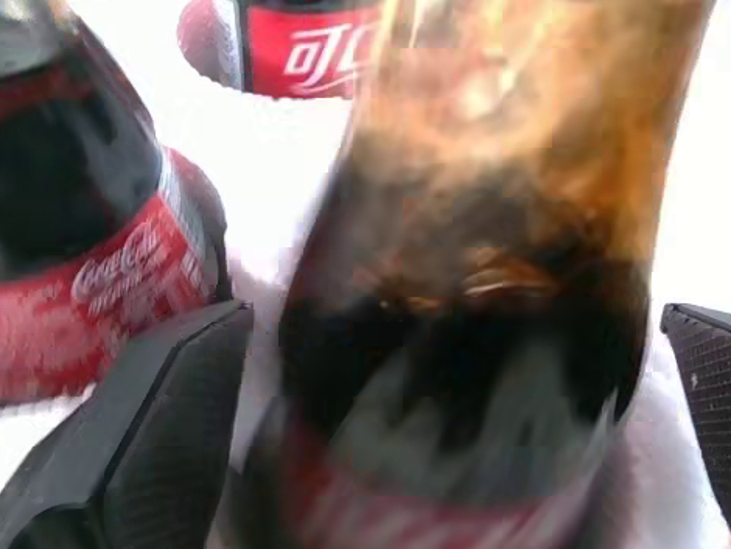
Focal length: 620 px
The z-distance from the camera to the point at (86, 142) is 9.2cm.
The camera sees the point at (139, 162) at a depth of 10.2cm.
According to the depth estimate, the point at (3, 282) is 9.2cm from the camera.
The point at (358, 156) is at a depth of 7.7cm.
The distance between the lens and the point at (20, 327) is 9.6cm.
